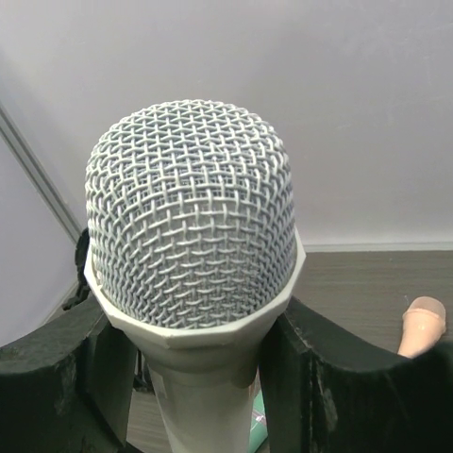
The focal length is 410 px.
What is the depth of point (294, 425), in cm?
8.2
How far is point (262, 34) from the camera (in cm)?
57.3
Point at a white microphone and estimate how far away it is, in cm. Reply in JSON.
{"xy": [194, 261], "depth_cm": 7.7}
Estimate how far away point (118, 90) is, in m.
0.724
